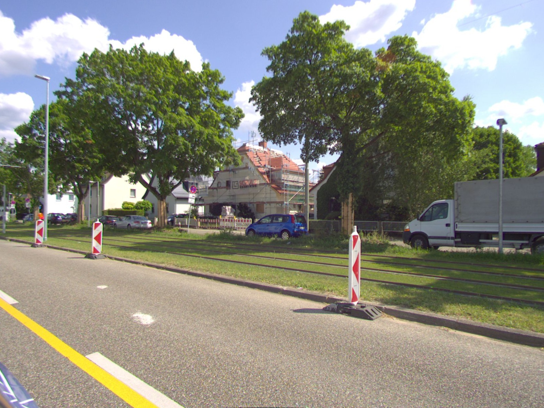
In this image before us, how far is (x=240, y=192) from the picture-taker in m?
39.6

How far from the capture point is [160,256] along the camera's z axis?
12.0 meters

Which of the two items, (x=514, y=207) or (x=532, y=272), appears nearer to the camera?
(x=532, y=272)

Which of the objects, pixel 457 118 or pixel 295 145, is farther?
pixel 295 145

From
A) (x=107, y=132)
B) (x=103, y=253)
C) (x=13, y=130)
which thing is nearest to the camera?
(x=103, y=253)

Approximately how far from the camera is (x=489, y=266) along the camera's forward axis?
1006cm

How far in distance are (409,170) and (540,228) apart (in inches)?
520

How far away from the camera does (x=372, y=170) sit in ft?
84.2

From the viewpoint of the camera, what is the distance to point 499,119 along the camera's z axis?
11.6m

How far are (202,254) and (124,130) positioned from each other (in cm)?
1619

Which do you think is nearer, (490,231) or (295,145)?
(490,231)

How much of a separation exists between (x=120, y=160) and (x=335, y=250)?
19.4m

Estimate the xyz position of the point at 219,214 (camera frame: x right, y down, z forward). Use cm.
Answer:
(-618, 115, 3971)

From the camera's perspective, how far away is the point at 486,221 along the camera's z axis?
12.6 m

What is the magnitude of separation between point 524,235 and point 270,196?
27166mm

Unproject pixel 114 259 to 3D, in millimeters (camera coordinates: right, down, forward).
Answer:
(-5177, 1778, 11056)

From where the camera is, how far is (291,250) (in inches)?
576

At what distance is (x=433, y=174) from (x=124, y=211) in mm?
43769

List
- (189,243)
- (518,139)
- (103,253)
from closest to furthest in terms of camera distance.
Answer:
(103,253), (189,243), (518,139)

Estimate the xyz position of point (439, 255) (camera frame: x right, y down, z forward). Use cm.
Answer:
(588, 177, 1199)

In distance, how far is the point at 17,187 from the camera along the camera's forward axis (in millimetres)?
50525

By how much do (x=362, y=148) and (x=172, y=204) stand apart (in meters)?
38.4

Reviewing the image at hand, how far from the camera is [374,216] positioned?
25.1m
